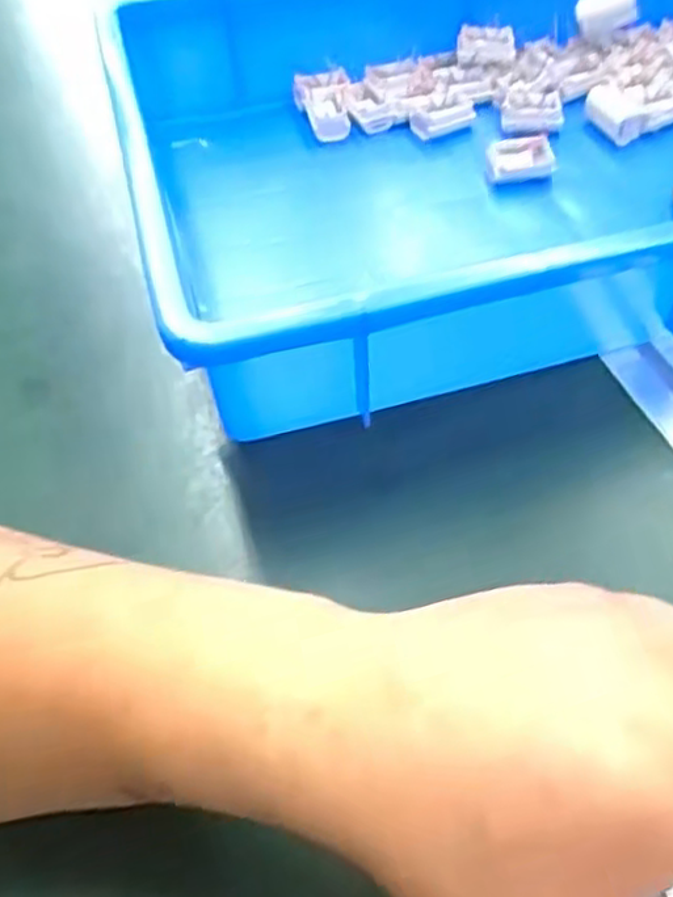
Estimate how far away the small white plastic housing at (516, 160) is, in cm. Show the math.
Edges: (486, 164), (554, 156)
True size ~ 3.8 cm
Apparent size = sqrt((554 - 486)**2 + (164 - 156)**2) = 68 px
Focal length ~ 850 px
Depth = focal length * true size / apparent size = 850 * 3.8 / 68 = 47.5 cm
